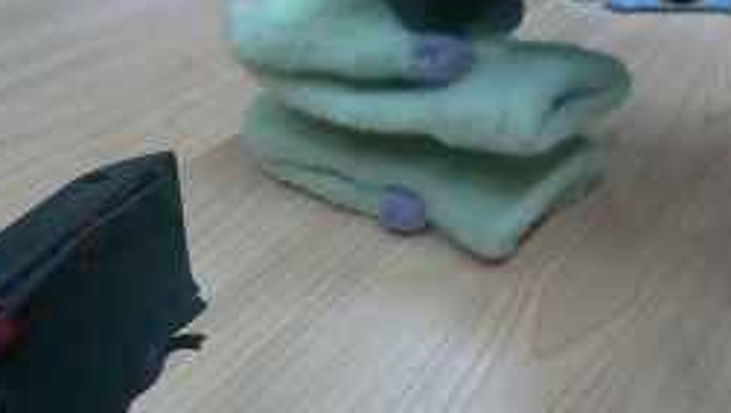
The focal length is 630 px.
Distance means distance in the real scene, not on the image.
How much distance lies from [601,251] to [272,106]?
11.8cm

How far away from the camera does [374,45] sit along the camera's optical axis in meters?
0.172

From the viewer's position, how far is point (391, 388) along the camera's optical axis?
0.154 meters

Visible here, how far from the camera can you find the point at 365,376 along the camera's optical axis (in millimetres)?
158

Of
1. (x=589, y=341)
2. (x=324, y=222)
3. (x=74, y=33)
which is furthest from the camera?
(x=74, y=33)

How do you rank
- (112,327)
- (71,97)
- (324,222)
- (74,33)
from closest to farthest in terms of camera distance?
(112,327), (324,222), (71,97), (74,33)

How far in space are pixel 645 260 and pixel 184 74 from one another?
21.9 centimetres

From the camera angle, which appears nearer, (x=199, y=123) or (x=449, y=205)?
(x=449, y=205)

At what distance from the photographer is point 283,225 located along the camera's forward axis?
8.12 inches

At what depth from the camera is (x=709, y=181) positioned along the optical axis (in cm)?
19.8

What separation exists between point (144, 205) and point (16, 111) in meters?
0.243

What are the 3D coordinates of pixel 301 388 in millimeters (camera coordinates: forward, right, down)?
(158, -15, 43)

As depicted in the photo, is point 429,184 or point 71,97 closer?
point 429,184

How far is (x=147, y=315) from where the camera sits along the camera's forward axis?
0.084 meters

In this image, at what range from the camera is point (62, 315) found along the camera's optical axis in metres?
0.068

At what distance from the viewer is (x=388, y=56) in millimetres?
171

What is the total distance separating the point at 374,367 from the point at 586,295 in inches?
2.36

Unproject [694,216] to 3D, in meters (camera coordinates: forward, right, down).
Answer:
(0.186, 0.102, 0.003)

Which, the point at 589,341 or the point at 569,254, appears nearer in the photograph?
the point at 589,341

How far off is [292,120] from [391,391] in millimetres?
99

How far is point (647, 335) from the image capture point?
0.155m

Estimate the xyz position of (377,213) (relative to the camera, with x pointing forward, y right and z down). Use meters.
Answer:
(0.199, 0.004, 0.002)

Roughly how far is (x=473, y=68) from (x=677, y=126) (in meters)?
0.103
